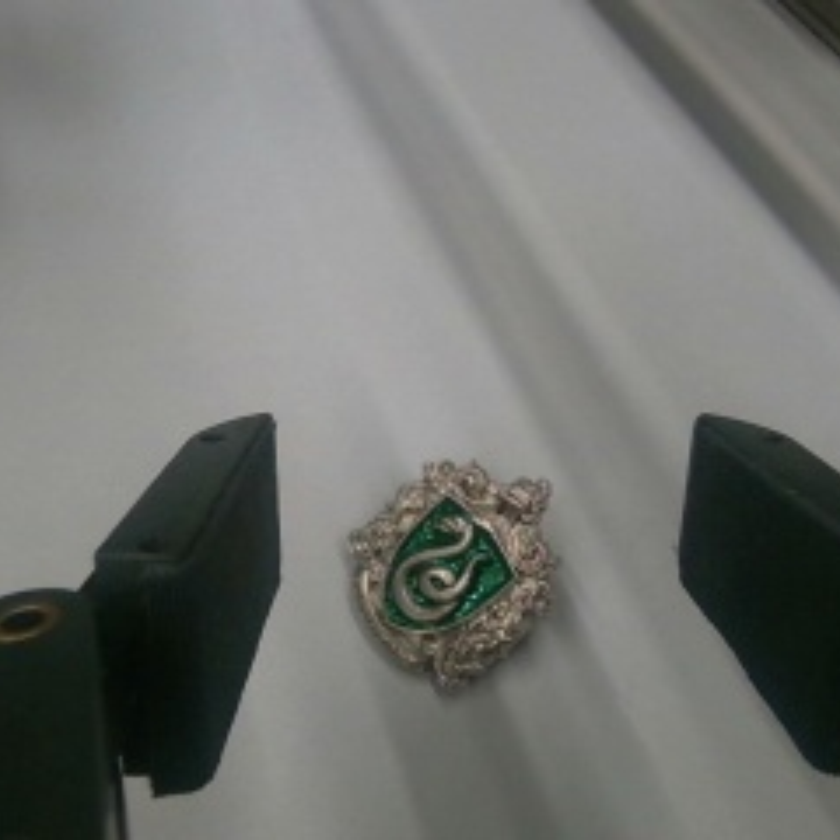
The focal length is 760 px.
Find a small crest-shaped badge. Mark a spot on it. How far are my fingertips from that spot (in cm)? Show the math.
Where the fingertips would meet: at (461, 464), depth ≈ 11.2 cm
Small crest-shaped badge: at (449, 551), depth ≈ 12.9 cm
Forward = object depth - fingertip depth = 12.9 - 11.2 = 1.7 cm
Right of the fingertips ≈ -0.1 cm
Down from the fingertips ≈ 1.6 cm
Total distance = √(forward² + right² + down²) = √(1.7² + (-0.1)² + 1.6²) = 2.3 cm
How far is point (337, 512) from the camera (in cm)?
14.8
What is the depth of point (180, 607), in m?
0.07
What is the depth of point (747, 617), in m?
0.09
